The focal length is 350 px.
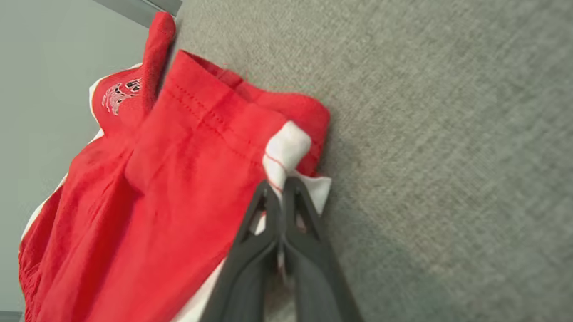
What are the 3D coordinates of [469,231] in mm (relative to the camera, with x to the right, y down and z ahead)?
(42, 16, 83)

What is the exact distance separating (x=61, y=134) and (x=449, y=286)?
76.1cm

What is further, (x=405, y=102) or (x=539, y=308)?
(x=405, y=102)

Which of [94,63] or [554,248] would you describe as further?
[94,63]

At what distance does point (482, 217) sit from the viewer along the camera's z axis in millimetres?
82

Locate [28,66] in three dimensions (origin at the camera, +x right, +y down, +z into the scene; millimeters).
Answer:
(-437, -161, 572)

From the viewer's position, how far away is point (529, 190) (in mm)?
77

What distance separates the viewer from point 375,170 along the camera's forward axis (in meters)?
0.103

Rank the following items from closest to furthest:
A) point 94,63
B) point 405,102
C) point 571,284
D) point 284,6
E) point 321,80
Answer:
1. point 571,284
2. point 405,102
3. point 321,80
4. point 284,6
5. point 94,63

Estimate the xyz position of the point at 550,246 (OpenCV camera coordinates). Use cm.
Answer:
(5.3, 1.7, 7.2)

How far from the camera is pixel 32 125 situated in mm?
637

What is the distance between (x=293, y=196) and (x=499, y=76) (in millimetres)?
58

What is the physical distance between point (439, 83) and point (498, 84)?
1.4 centimetres

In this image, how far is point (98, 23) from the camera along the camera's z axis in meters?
0.572

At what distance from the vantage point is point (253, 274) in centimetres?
7.1

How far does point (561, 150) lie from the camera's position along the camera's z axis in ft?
0.245

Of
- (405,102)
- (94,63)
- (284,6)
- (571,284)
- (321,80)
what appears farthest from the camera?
(94,63)

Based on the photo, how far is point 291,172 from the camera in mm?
101

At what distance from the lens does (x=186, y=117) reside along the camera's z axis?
153 millimetres

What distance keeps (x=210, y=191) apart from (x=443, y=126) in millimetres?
87

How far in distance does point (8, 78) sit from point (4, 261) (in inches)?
19.80

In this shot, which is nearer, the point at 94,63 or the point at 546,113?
the point at 546,113

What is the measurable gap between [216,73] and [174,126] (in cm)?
3.0
